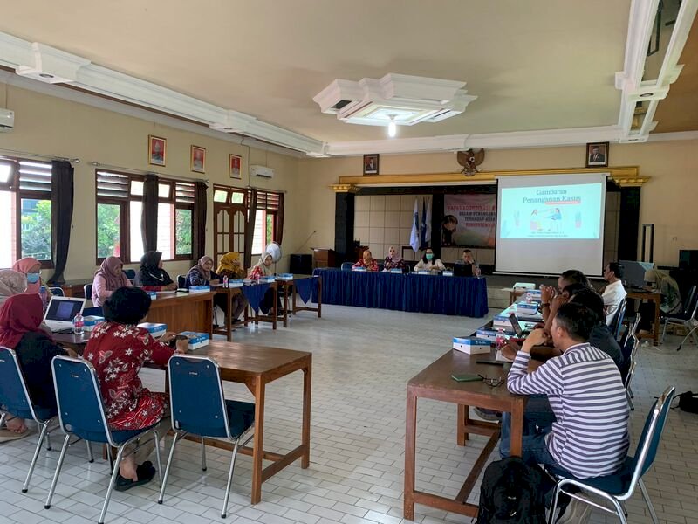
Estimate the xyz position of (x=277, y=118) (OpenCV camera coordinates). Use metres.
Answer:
(-1.19, -2.40, 8.72)

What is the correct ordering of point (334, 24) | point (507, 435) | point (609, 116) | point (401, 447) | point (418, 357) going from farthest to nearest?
1. point (609, 116)
2. point (418, 357)
3. point (334, 24)
4. point (401, 447)
5. point (507, 435)

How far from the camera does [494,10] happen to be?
4.30 metres

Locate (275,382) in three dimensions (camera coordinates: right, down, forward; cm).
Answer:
(-68, 112, 483)

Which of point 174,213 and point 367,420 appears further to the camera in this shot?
point 174,213

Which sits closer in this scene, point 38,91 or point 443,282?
point 38,91

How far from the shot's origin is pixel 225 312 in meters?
7.06

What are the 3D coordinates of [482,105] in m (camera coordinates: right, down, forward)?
(1.93, -2.27, 7.56)

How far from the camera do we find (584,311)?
2.26m

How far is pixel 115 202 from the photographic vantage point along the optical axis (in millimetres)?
8031

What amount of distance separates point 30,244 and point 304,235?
21.8ft

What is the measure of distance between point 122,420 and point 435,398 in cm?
152

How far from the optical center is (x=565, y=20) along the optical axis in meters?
4.50

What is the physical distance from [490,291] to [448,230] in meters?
3.09

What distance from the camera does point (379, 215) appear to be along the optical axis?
43.2 feet

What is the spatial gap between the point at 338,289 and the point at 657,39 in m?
6.57

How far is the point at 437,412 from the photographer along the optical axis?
4145 mm

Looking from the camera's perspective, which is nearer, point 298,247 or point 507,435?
point 507,435

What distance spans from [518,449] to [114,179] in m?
7.48

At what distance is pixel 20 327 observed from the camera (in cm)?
293

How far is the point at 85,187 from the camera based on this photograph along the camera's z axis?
7465mm

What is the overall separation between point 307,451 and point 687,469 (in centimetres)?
234

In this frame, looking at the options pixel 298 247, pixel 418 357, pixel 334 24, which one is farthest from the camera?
pixel 298 247
